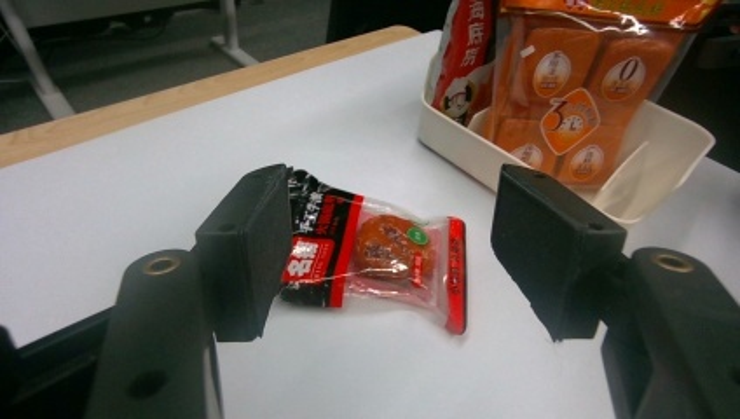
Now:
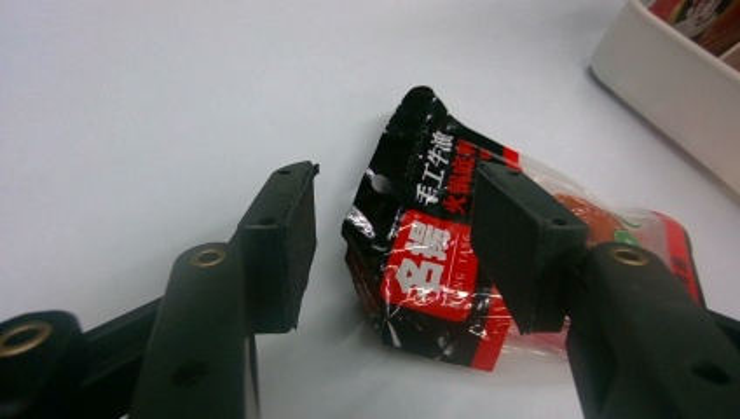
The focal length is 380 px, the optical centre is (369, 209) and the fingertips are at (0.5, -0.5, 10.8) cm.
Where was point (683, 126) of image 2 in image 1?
[468, 165]
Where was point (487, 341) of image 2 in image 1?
[334, 290]
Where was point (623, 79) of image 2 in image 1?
[435, 143]
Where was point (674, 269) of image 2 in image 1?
[450, 244]
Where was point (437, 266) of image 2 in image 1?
[309, 261]
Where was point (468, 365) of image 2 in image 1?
[327, 305]
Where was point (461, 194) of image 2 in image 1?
[325, 224]
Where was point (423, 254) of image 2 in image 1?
[302, 256]
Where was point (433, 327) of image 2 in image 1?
[306, 289]
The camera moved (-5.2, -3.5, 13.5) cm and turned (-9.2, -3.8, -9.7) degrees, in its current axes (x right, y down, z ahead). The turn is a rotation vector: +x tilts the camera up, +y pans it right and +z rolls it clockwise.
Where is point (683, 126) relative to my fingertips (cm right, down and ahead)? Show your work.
Match in image 1: (468, 165)
Lens distortion: small
Without the rotation = (468, 165) rotated by (9.2, 3.8, 9.7) degrees = (510, 121)
Parallax in x = 510 - 683 = -173 px
Pixels from centre = 510 - 369 = 141 px
Depth = (focal length × move right - pixels from centre × move ahead) / parallax = (380 × (-5.2) - 141 × 13.5) / (-173) = (-1976 - 1903.5) / (-173) = -3879.5 / (-173) = 22.4 cm
Right of the camera ≈ 18.7 cm
Down from the camera ≈ -5.0 cm
Offset = (right, down, depth) - fingertips = (18.7, -5.0, 22.4) - (0.5, -0.5, 10.8) = (18.2, -4.5, 11.6) cm
Would the fingertips close on that exact spot? no
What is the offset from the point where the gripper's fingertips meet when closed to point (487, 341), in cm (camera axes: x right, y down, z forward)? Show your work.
Match in image 1: (334, 290)
Lens distortion: small
Without the rotation = (334, 290) rotated by (9.2, 3.8, 9.7) degrees = (352, 223)
Parallax in x = 352 - 487 = -135 px
Pixels from centre = 352 - 369 = -17 px
Depth = (focal length × move right - pixels from centre × move ahead) / parallax = (380 × (-5.2) - (-17) × 13.5) / (-135) = (-1976 - (-229.5)) / (-135) = -1746.5 / (-135) = 12.9 cm
Right of the camera = (x - centre x) × depth / focal length = (487 - 369) × 12.9 / 380 = 4.0 cm
Down from the camera = (y - centre y) × depth / focal length = (341 - 209) × 12.9 / 380 = 4.5 cm
Offset = (right, down, depth) - fingertips = (4.0, 4.5, 12.9) - (0.5, -0.5, 10.8) = (3.5, 5.0, 2.1) cm
Would the fingertips close on that exact spot? no
